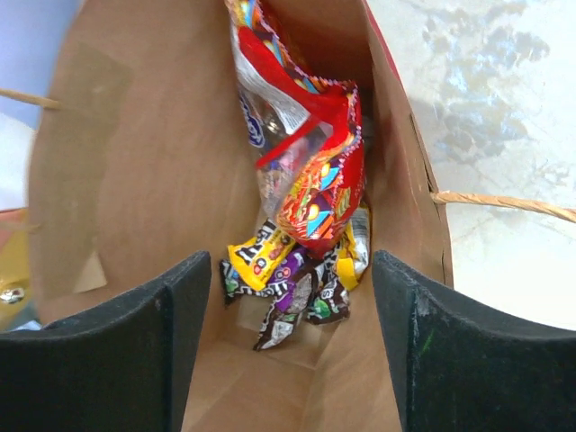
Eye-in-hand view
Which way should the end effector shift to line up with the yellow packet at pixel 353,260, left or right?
right
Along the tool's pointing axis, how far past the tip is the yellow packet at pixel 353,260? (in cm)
10.4
